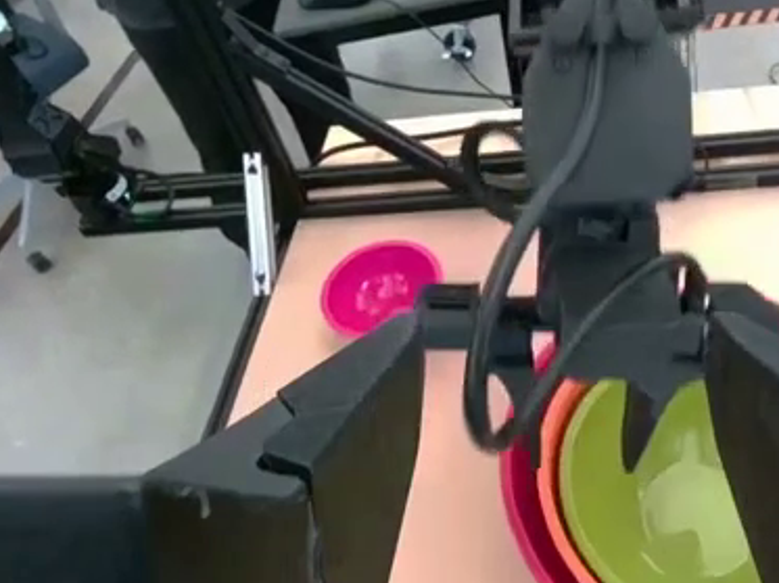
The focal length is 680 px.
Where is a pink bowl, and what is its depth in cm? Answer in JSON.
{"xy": [376, 285], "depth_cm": 69.5}
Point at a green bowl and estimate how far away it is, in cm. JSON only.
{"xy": [654, 519], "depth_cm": 48.0}
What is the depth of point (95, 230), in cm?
86.4
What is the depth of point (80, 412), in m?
1.792
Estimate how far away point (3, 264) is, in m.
2.296
